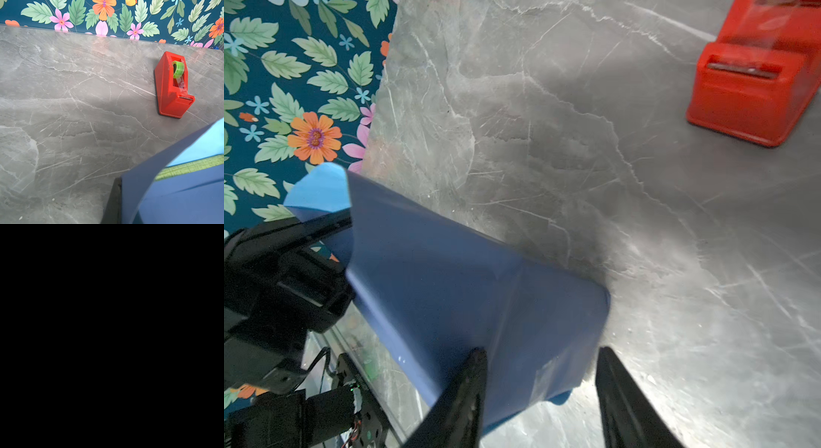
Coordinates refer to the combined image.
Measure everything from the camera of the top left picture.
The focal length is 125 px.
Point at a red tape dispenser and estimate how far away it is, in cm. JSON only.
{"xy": [172, 91], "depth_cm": 28.7}
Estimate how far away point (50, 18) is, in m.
0.371
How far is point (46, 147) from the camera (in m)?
0.214
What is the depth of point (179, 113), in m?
0.299
